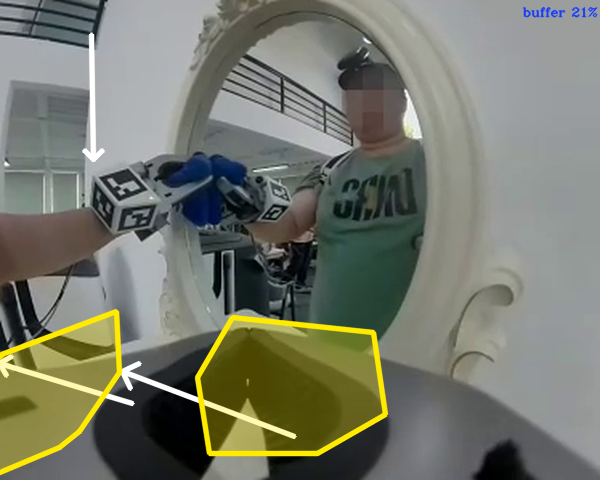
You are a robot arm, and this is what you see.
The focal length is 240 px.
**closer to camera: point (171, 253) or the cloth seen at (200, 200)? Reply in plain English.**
Of point (171, 253) and the cloth seen at (200, 200), the one in front from the camera's view is the cloth seen at (200, 200).

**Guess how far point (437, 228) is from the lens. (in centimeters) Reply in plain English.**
Along the camera's viewing axis, point (437, 228) is 19.4 centimetres out.

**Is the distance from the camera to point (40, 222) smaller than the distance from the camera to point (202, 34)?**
Yep.

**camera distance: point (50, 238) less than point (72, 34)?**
Yep.

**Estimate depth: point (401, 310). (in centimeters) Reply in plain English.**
From the lens, point (401, 310) is about 21.8 centimetres away.

